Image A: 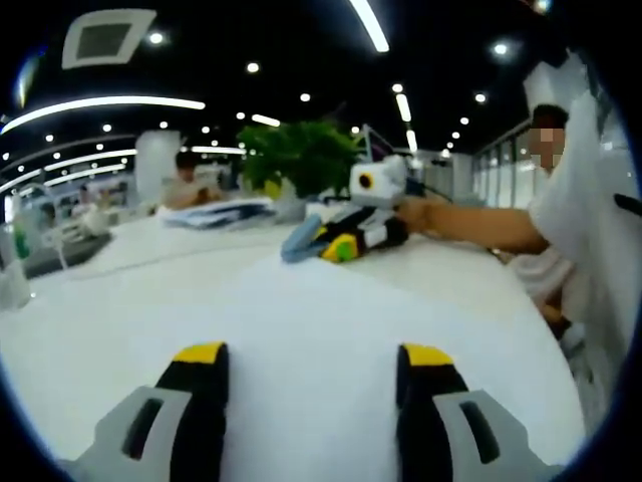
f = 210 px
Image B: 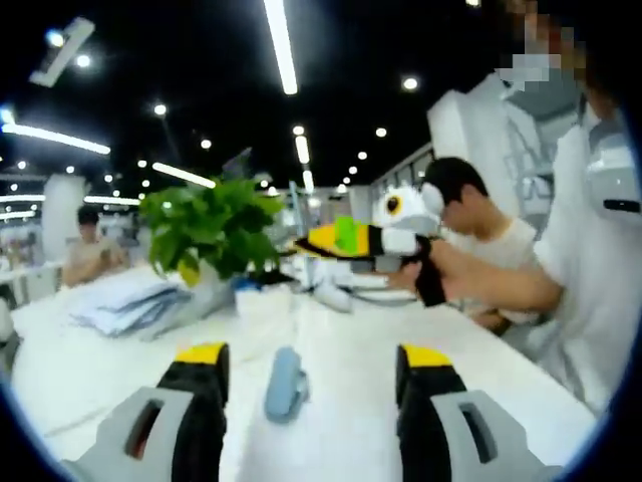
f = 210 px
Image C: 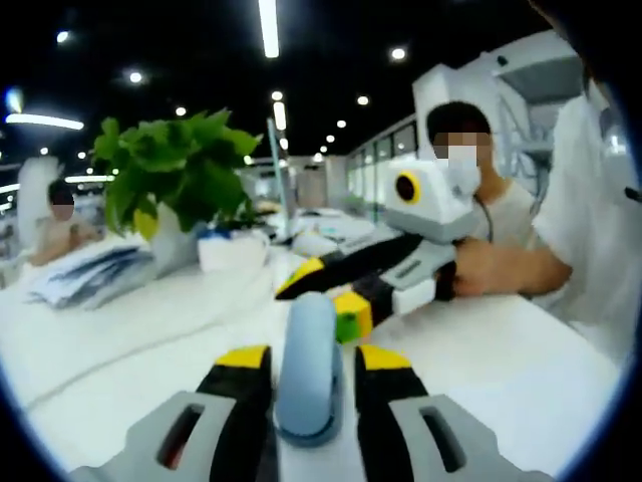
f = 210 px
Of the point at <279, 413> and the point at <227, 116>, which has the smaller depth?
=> Pretty sure it's the point at <279, 413>.
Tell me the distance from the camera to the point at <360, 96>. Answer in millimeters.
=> Its depth is about 3020 mm.
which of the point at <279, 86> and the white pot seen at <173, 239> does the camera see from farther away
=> The more distant is the point at <279, 86>.
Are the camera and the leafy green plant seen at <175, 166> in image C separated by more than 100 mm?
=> Yes.
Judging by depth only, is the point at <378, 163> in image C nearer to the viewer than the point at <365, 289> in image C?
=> No.
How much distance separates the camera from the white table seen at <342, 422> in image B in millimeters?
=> 134 mm from the camera.
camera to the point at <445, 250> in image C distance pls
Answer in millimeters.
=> Estimated at 148 mm.
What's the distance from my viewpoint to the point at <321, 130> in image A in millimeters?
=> Close to 459 mm.
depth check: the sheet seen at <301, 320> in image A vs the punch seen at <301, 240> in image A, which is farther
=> It's the punch.
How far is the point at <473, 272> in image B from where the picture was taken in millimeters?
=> Maybe 219 mm.
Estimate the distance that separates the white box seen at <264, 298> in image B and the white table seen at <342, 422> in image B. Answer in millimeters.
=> Straight line: 271 mm.
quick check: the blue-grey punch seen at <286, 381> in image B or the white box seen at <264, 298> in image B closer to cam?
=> The blue-grey punch.
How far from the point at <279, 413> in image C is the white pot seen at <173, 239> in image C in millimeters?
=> Somewhere around 334 mm.
